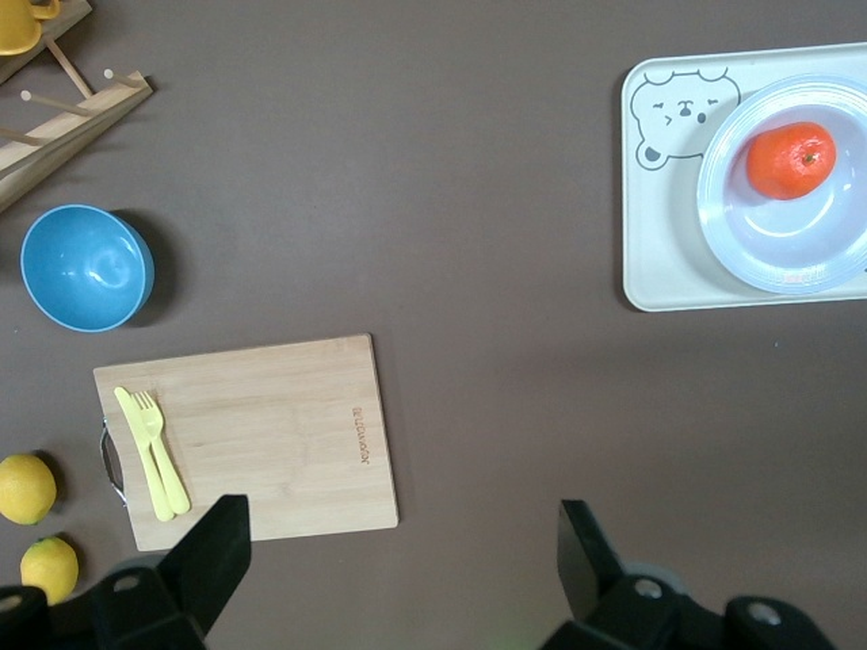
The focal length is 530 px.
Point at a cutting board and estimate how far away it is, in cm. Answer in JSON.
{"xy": [278, 425], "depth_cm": 61.6}
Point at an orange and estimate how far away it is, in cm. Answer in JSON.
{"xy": [793, 156], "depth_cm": 51.6}
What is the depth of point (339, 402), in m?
0.609
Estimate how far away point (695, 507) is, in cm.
63.1
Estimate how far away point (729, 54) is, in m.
0.545
